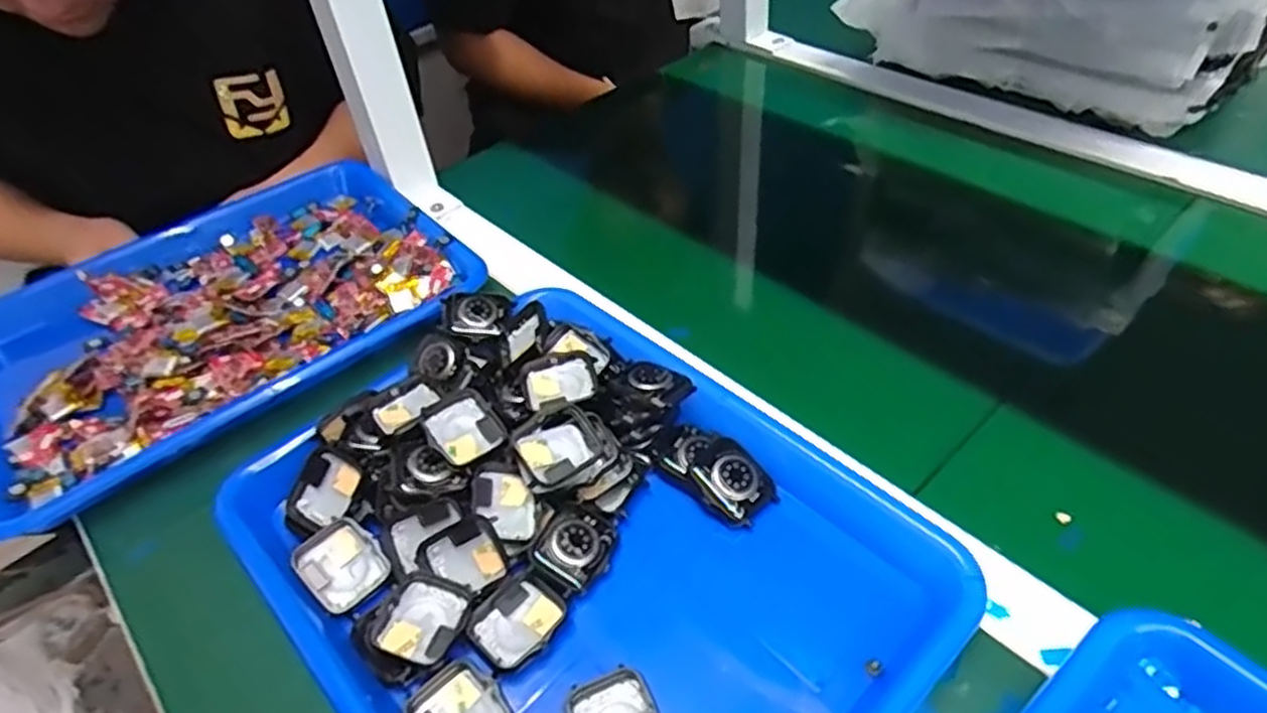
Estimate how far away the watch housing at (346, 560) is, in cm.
39.5
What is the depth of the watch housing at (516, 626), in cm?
36.3
